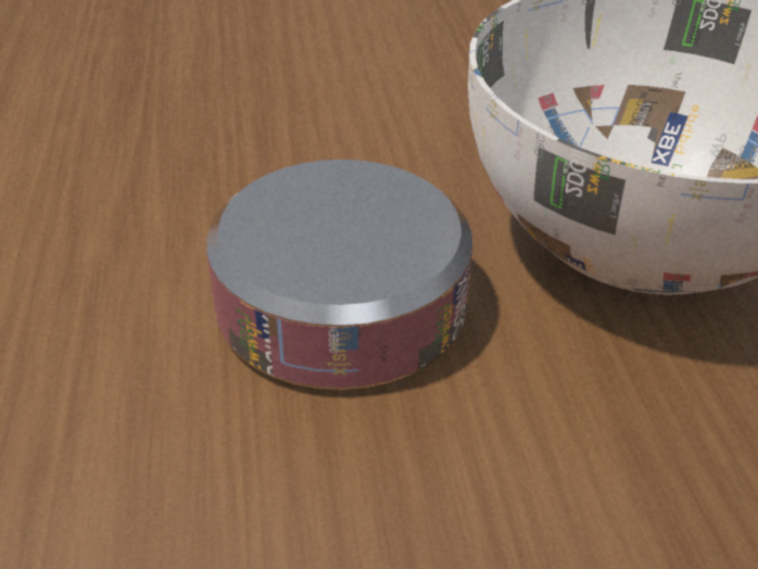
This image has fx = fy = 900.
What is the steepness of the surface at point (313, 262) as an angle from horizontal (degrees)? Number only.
0
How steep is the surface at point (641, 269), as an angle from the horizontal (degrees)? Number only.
63
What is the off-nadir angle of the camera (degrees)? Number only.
50
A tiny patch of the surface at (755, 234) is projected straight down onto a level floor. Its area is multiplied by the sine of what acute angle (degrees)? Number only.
8
